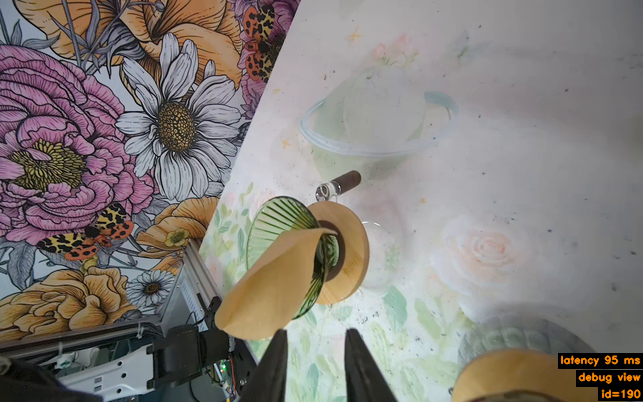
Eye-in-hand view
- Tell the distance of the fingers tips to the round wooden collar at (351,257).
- 124 millimetres
